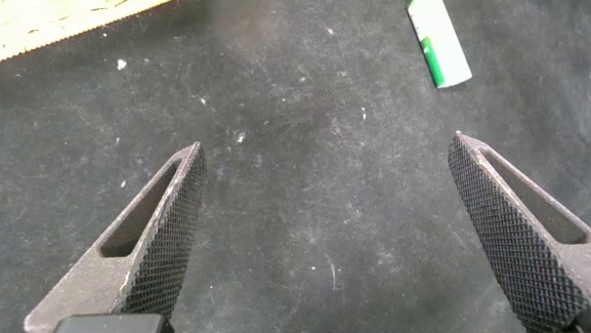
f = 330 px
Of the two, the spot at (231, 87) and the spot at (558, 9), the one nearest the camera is the spot at (231, 87).
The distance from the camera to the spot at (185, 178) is 10.4 centimetres.
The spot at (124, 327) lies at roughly 6.1 centimetres from the camera.
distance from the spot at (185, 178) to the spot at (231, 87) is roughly 14.3 centimetres
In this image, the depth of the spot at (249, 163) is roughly 22.5 centimetres.
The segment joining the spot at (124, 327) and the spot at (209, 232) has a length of 14.9 centimetres.
